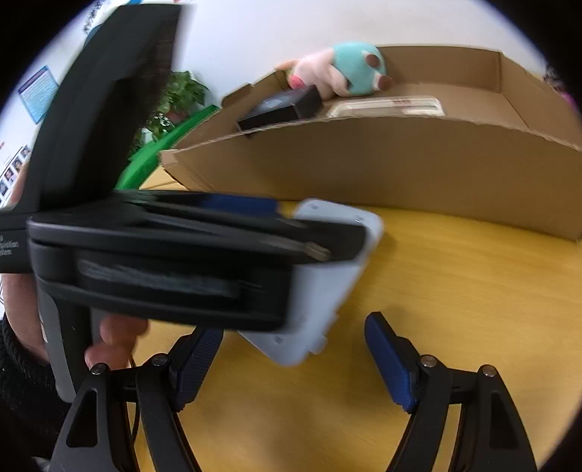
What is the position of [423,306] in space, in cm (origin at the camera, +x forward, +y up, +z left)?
(11.8, -4.2, -8.1)

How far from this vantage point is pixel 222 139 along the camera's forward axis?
0.175 meters

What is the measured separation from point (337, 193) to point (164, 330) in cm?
21.2

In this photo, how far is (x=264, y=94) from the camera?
1.195 ft

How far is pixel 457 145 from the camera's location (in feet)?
0.318

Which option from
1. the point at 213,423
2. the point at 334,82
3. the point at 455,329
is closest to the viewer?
the point at 455,329

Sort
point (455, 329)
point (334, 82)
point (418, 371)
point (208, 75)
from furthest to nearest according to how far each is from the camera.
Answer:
point (208, 75) → point (334, 82) → point (455, 329) → point (418, 371)

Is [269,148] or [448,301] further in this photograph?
[269,148]

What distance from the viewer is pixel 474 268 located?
115 millimetres

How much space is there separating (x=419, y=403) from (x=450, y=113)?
327 mm

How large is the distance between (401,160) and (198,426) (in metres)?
0.244

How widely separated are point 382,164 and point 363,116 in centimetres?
3.8

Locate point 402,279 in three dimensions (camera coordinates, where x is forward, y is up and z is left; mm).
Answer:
(136, -28, -72)

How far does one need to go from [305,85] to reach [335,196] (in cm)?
26.4

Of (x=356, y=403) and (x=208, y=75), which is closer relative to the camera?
(x=356, y=403)

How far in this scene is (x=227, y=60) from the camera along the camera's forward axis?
2.764 ft

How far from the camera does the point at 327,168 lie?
0.166 metres

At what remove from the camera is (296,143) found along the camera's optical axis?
0.153 m

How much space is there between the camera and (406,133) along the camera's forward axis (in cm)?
10.9

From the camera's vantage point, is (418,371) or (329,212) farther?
(329,212)

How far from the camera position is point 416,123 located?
0.100m

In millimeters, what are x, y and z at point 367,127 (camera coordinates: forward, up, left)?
(119, 64, -44)

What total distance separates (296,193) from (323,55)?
274 mm
